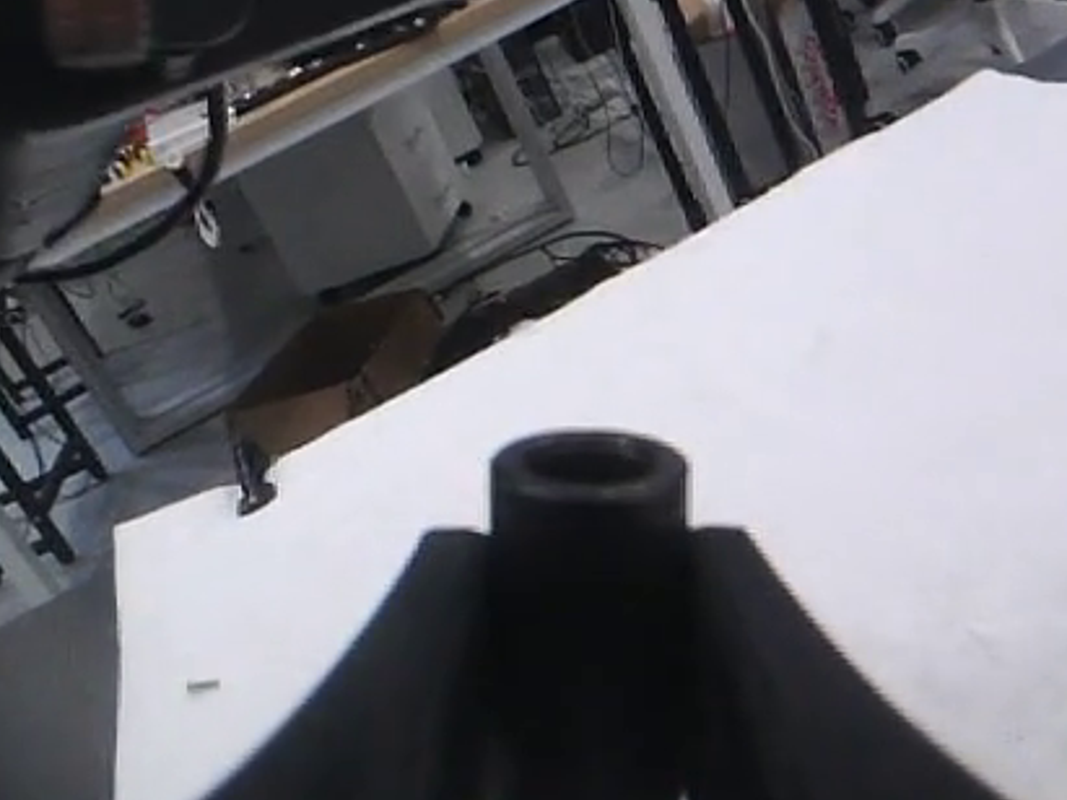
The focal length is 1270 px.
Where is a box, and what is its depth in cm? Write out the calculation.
Pixel: (359, 357)
Edges: (230, 425), (437, 312)
Size in the image = sqrt((437 - 230)**2 + (425 - 312)**2) = 236 px
Actual size ~ 40.1 cm
Depth = focal length * actual size / size in the image = 1270 * 40.1 / 236 = 215.8 cm
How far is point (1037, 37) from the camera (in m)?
2.680
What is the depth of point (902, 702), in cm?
39.3
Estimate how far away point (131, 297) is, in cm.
328.1
